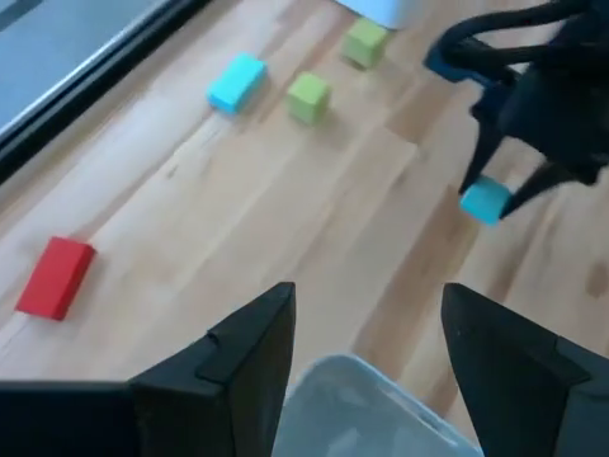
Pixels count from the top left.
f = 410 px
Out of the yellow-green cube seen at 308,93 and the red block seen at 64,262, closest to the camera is the red block.
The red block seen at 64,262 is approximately 32 millimetres in width.
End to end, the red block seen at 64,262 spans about 57 millimetres.
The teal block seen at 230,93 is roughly 32 millimetres across.
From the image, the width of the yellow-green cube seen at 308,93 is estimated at 37 millimetres.
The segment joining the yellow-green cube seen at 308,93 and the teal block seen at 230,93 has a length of 73 millimetres.
